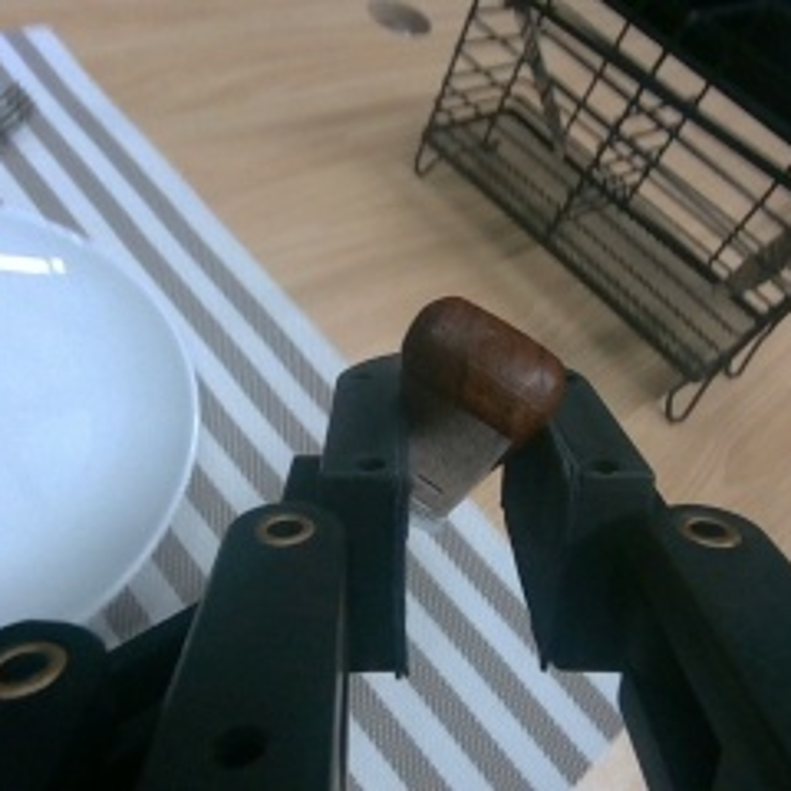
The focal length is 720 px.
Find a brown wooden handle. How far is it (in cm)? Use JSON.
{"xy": [472, 357], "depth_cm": 8.7}
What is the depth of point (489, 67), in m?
0.52
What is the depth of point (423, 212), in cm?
40.1
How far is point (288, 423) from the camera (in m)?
0.29
